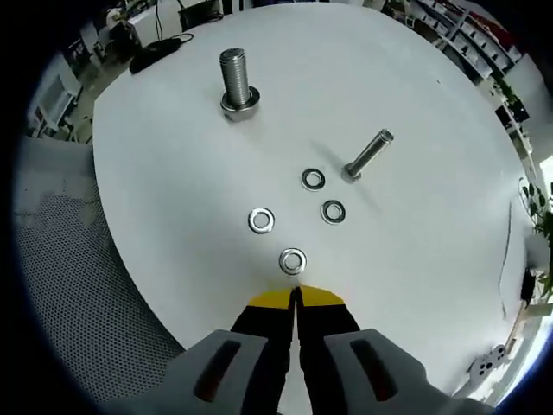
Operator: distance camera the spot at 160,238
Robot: approximately 119mm
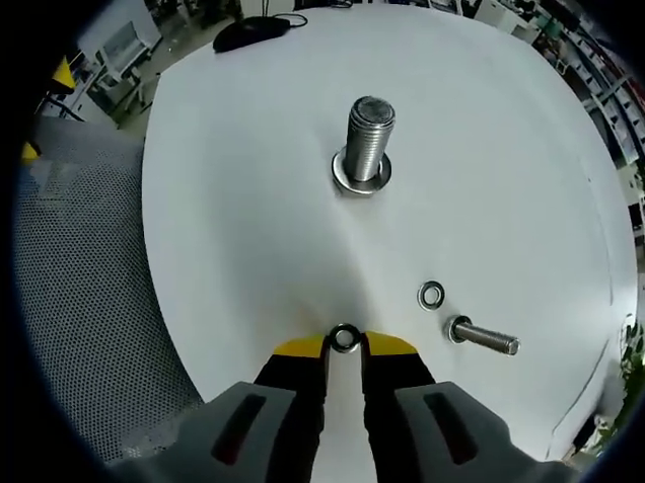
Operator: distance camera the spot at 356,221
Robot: approximately 135mm
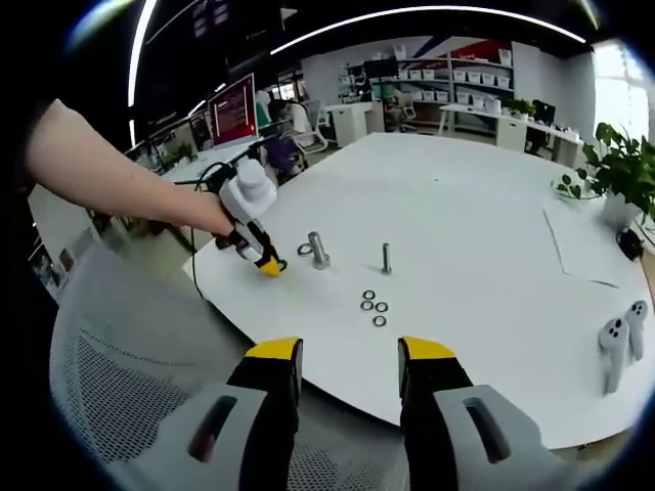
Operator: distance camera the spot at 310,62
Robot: approximately 4336mm
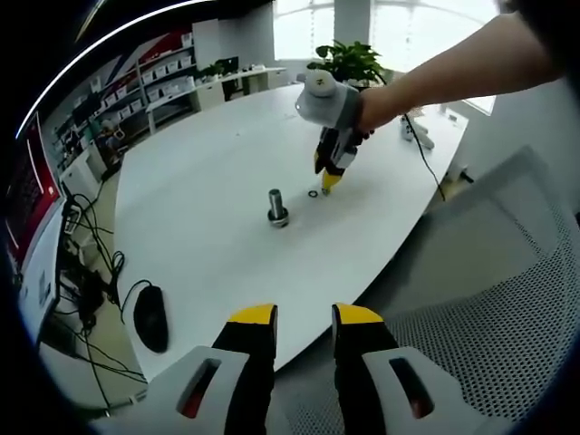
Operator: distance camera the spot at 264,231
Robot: approximately 326mm
